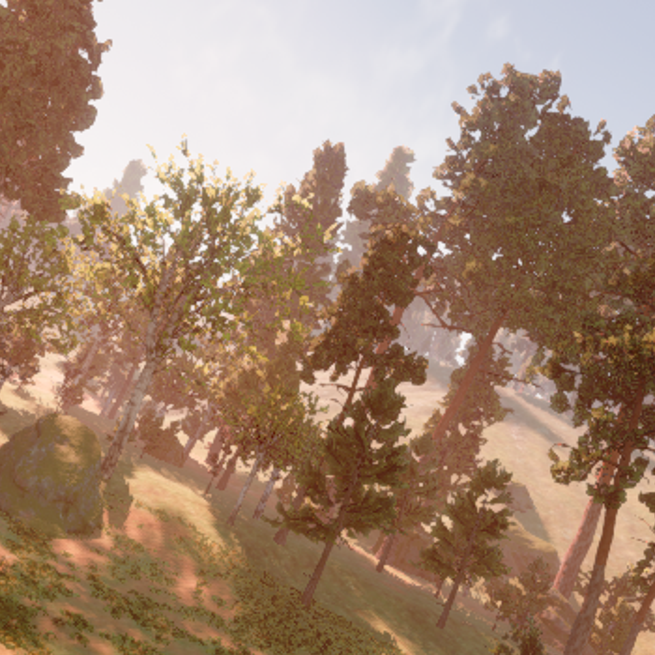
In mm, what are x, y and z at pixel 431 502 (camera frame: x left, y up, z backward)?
(-10783, -18315, -64106)

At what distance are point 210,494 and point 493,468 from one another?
21123 millimetres

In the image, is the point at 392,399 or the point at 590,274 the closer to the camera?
the point at 392,399

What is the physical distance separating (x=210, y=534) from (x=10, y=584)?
54.7 feet

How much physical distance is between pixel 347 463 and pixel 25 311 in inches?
953

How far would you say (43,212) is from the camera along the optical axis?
141 feet

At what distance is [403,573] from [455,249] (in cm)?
3198

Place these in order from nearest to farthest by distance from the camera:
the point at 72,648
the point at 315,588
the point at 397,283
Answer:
the point at 72,648 < the point at 315,588 < the point at 397,283

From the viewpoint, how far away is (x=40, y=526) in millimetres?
29573

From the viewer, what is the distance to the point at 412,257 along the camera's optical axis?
42534 mm

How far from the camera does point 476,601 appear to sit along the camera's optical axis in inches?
2268

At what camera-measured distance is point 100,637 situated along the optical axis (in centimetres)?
2206

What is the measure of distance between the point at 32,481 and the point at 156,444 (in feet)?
74.1

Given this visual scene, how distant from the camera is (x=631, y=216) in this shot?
60.4 m

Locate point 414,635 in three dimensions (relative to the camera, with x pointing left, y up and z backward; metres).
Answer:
(-5.37, -19.28, -38.33)

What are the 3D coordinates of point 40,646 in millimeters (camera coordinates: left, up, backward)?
(9299, -10255, -19036)

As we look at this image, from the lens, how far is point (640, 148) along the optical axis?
62.4 meters

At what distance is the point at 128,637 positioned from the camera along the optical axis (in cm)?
2318

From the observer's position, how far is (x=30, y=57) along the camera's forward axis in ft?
130

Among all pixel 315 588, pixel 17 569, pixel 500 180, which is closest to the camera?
pixel 17 569

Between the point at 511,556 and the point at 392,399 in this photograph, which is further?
the point at 511,556

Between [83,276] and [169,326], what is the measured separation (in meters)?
28.1

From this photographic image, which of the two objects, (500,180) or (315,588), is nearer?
(315,588)
